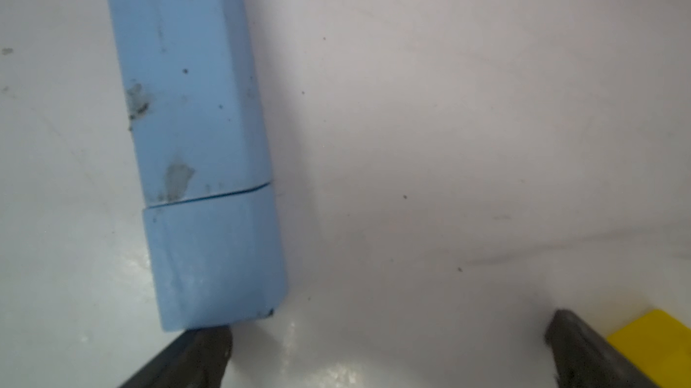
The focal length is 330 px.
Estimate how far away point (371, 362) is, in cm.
10.0
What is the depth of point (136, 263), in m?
0.097
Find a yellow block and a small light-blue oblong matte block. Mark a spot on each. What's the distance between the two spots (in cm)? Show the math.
Yellow block: at (669, 353), depth ≈ 8.8 cm
Small light-blue oblong matte block: at (216, 253), depth ≈ 8.4 cm
Gap in the image plane ≈ 12.2 cm
Depth gap = 8.8 - 8.4 = 0.4 cm
Total distance = sqrt(gap in the image plane^2 + depth gap^2) = sqrt(12.2^2 + 0.4^2) = 12.2 cm
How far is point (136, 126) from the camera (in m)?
0.083
